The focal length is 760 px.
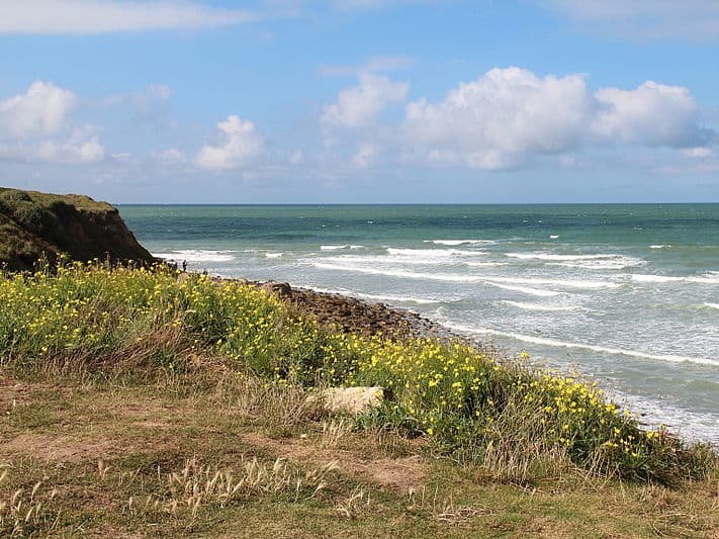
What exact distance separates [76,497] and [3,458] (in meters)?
1.15

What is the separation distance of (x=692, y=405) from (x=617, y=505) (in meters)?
7.44

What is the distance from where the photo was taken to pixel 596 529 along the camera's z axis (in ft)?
19.8

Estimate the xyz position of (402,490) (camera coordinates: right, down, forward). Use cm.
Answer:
(38, 196, 669)

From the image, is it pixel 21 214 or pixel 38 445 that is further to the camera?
pixel 21 214

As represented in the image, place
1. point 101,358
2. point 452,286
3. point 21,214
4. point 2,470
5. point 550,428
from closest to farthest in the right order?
point 2,470, point 550,428, point 101,358, point 21,214, point 452,286

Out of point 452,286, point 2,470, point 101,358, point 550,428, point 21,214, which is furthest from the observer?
point 452,286

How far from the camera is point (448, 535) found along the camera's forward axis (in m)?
5.76

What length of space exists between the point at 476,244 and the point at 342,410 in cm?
5596

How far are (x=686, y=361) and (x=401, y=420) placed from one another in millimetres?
10542

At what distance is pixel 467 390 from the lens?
341 inches

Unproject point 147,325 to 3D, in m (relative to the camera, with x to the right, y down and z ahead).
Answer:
(-2.99, 0.78, 10.74)

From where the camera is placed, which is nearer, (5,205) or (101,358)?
(101,358)

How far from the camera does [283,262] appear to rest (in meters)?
45.4

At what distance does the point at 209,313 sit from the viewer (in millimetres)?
11712

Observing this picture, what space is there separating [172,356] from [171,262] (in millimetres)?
24295

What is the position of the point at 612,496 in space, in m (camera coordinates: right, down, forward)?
(2.33, 2.09, 6.95)

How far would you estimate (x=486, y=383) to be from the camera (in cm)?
889

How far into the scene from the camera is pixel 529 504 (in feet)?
21.5

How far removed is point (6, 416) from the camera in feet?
26.4

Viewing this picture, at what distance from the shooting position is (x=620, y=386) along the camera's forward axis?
47.3ft

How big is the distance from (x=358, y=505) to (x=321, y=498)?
336 mm

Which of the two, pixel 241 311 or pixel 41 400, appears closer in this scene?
pixel 41 400
